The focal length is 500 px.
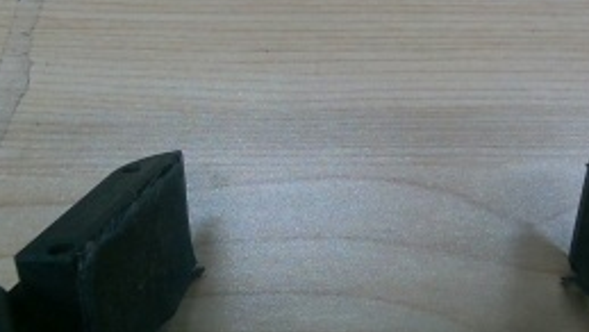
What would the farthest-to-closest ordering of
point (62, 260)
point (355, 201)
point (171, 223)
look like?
point (355, 201), point (171, 223), point (62, 260)

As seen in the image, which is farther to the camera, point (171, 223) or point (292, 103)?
point (292, 103)

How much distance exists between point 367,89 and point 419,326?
0.062m

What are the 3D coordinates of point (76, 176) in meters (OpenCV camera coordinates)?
(-0.053, 0.003, 0.126)

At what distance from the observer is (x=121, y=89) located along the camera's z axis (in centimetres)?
13.8

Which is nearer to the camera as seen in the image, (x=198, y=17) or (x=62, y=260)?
(x=62, y=260)

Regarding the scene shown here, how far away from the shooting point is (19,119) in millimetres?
135

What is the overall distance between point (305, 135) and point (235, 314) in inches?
1.86

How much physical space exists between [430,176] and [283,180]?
3.6cm

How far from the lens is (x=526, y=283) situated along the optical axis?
0.107 meters

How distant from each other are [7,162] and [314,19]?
0.089 m

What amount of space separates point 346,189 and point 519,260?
43 millimetres

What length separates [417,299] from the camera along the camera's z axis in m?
0.107

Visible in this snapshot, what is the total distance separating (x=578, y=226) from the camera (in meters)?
0.089

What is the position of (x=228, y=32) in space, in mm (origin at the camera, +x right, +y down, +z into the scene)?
(-19, -38, 144)

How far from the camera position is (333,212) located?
0.117 meters

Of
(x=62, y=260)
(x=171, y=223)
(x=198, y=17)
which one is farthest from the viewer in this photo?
(x=198, y=17)

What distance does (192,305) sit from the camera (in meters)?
0.110

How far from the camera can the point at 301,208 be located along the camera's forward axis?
118 millimetres

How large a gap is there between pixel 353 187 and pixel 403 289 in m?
0.027

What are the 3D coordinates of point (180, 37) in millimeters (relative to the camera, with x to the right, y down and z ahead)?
(-32, -37, 145)

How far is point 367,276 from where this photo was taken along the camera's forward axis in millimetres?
110

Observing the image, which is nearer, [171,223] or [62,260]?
[62,260]
